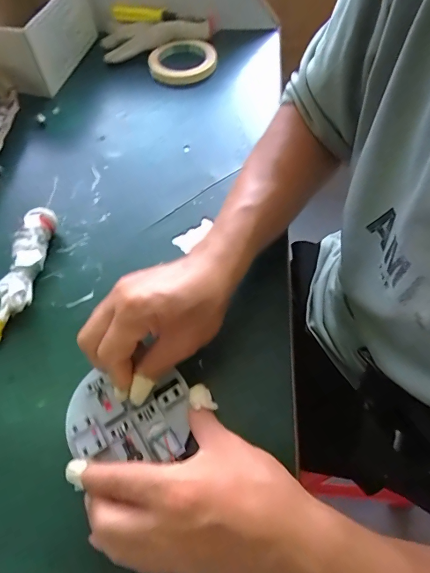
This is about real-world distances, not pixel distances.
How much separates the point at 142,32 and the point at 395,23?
0.511m

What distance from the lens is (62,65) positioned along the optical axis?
23.46 inches

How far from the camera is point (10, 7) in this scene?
1.948 ft

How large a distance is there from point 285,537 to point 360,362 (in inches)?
8.52

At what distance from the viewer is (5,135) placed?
1.610 ft

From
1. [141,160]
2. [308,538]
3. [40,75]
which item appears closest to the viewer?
[308,538]

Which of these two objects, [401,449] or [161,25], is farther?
[161,25]

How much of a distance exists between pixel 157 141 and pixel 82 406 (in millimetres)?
374

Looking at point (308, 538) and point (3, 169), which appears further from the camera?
point (3, 169)

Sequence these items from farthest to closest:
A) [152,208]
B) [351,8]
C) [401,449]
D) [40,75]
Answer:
[40,75]
[152,208]
[401,449]
[351,8]

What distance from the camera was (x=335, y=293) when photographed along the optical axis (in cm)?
43.3

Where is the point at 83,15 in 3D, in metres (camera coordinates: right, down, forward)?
(-0.217, -0.445, 0.609)

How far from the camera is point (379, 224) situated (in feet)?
0.965

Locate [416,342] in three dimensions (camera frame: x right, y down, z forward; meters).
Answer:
(0.146, 0.041, 0.274)

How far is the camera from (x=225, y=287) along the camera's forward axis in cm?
30.3

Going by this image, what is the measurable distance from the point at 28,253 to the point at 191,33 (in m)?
0.487

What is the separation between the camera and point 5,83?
0.540 m

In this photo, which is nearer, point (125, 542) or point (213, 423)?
point (125, 542)

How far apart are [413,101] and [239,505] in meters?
0.271

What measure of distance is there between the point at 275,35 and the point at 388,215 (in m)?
0.531

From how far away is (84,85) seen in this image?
590mm

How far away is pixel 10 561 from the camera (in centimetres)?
26.6

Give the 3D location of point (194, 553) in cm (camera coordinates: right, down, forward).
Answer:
(-1.3, 16.9, 23.1)
